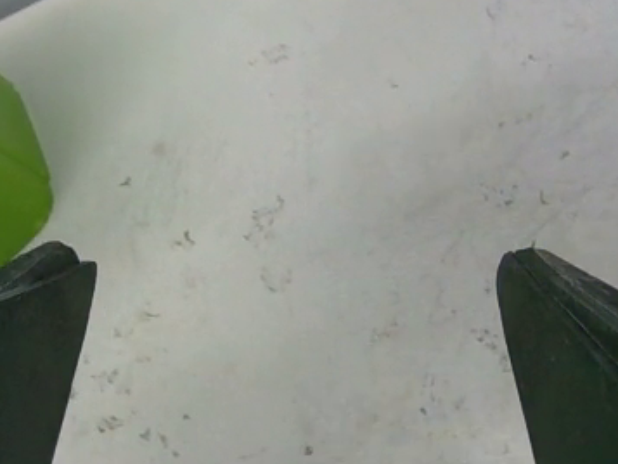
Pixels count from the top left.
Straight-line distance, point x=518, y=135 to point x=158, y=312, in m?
0.27 m
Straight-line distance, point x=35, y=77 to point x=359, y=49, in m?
0.38 m
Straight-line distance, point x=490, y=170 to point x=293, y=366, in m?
0.17 m
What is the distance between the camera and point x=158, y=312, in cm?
53 cm
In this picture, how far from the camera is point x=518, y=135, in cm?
44 cm
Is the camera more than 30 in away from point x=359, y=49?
nope
